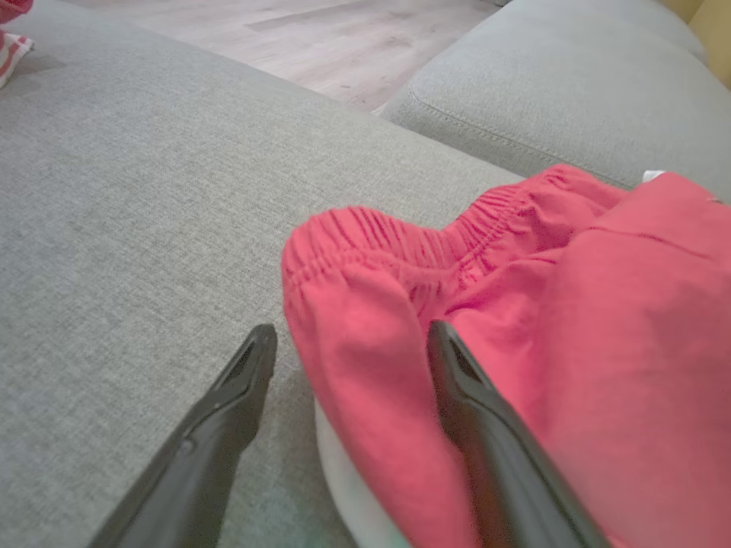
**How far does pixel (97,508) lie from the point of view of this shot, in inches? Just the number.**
3.2

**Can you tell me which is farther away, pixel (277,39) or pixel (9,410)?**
pixel (277,39)

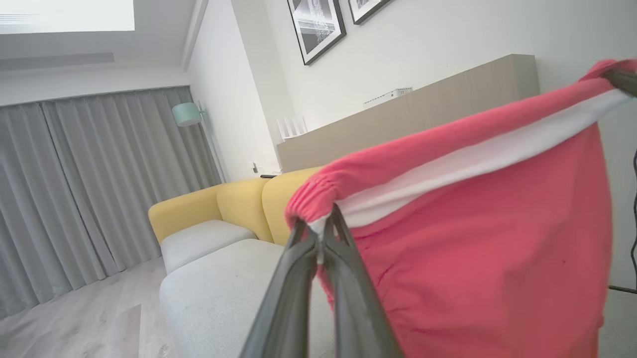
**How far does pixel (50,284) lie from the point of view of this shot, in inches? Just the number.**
92.5

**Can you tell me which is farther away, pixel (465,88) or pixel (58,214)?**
pixel (58,214)

